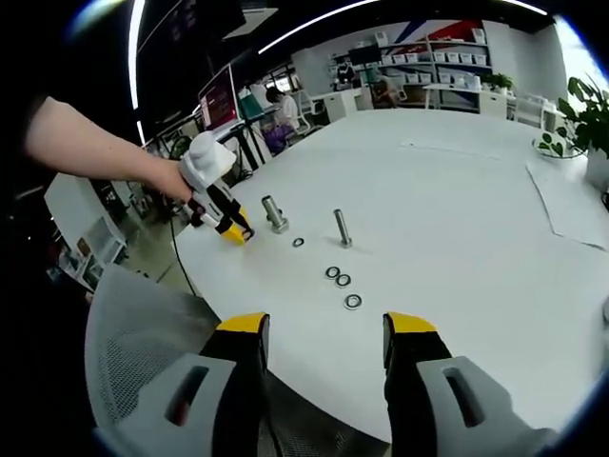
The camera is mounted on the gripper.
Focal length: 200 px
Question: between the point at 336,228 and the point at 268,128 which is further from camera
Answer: the point at 268,128

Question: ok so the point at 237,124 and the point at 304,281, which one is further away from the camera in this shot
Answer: the point at 237,124

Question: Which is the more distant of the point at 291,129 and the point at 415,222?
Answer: the point at 291,129

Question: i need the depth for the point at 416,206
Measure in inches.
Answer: roughly 11.9 in

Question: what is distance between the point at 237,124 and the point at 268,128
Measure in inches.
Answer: roughly 82.6 in

